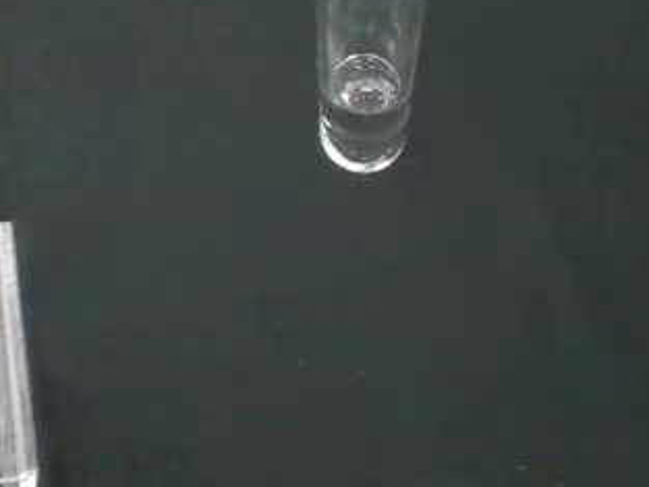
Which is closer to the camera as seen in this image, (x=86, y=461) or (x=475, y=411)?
(x=86, y=461)

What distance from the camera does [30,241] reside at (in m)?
0.470

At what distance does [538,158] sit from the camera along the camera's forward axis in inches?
21.59

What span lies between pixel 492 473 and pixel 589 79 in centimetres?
20.1

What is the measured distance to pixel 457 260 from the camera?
51.2cm

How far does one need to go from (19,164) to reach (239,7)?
12.9cm

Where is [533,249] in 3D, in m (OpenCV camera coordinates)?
(0.085, 0.002, 0.523)

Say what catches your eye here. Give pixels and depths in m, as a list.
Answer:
- cloth (606,345): 0.508 m

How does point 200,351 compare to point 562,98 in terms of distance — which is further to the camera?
point 562,98

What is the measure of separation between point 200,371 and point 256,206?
0.251 feet

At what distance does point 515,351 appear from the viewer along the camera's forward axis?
0.496m

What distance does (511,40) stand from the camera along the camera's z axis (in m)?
0.580

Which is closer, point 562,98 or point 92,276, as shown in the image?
point 92,276

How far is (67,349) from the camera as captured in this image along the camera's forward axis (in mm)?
452

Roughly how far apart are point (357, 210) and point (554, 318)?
0.287ft

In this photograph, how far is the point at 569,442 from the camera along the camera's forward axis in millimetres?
482

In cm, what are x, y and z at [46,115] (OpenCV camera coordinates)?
(-11.1, -5.2, 50.0)

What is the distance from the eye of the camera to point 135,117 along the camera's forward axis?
0.510 meters
